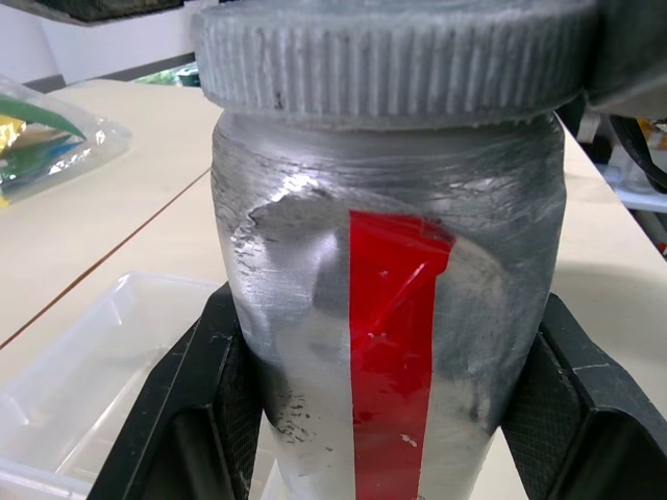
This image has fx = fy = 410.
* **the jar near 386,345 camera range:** 57 mm.
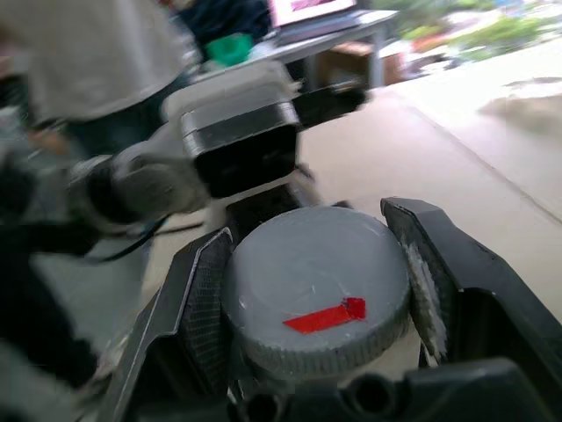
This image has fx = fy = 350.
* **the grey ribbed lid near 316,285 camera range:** 82 mm.
